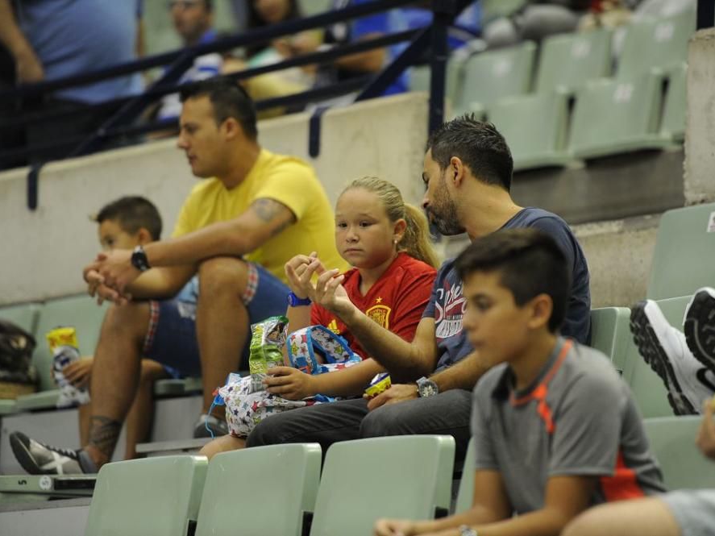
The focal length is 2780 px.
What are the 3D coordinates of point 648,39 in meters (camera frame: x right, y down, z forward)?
(1.37, -1.08, 13.10)

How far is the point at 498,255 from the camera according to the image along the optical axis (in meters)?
4.58

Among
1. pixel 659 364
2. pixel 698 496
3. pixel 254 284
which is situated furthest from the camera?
pixel 254 284

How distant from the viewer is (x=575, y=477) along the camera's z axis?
14.3ft

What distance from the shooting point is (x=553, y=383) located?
14.8ft

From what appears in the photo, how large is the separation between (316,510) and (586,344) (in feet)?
3.54

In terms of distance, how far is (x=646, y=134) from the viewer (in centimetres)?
1096

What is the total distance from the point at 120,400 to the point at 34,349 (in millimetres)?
1871

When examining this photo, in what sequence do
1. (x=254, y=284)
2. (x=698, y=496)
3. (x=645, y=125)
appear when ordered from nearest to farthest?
1. (x=698, y=496)
2. (x=254, y=284)
3. (x=645, y=125)

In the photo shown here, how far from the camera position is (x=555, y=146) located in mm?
12104

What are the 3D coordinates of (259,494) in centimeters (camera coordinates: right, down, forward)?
(-20, 47, 578)

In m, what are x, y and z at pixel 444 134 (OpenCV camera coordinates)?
(0.21, -0.32, 6.70)

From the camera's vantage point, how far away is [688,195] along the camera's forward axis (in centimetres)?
874

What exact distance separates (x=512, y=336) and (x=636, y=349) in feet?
5.87

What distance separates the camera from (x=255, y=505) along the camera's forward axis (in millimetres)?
5769

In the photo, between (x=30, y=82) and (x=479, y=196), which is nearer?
(x=479, y=196)

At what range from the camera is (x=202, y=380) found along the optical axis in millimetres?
8788

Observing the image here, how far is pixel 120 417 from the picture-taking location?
8.93 metres

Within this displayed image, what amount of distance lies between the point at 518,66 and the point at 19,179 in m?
3.28

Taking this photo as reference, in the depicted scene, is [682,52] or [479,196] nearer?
[479,196]

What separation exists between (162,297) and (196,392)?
410 millimetres

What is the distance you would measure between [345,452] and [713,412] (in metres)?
1.33

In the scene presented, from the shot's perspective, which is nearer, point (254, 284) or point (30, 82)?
point (254, 284)
